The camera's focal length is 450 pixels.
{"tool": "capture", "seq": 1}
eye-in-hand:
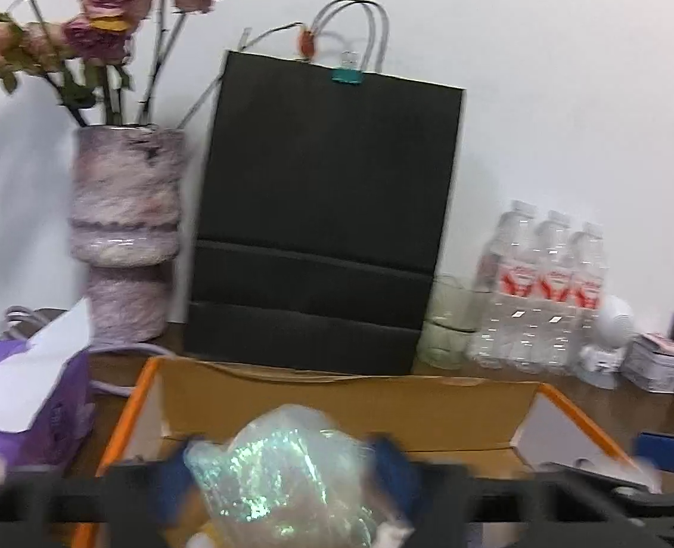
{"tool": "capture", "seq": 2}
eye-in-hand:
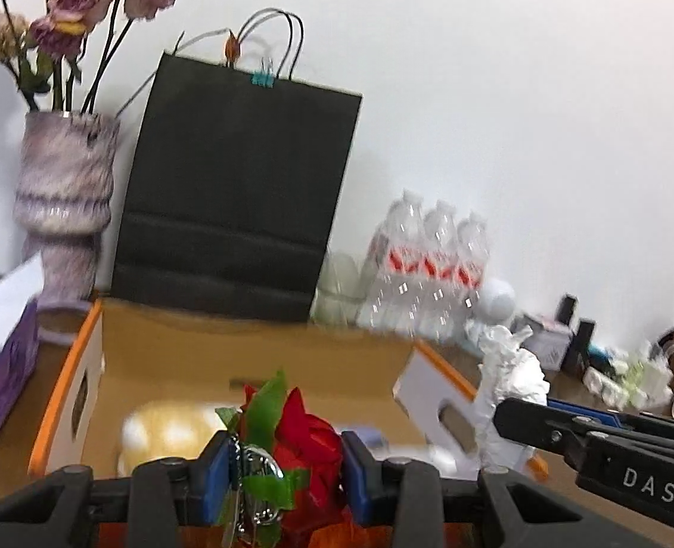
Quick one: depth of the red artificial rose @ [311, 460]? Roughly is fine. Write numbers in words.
five inches

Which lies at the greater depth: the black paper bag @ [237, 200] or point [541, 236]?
point [541, 236]

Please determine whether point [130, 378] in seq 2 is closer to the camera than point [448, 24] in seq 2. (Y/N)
Y

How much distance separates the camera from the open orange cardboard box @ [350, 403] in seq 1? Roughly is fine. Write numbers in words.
thirteen inches

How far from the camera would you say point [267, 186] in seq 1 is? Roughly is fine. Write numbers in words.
seventeen inches

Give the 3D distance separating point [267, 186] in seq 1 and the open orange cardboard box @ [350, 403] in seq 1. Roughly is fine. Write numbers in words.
nine inches

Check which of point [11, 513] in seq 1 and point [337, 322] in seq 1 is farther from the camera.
point [337, 322] in seq 1

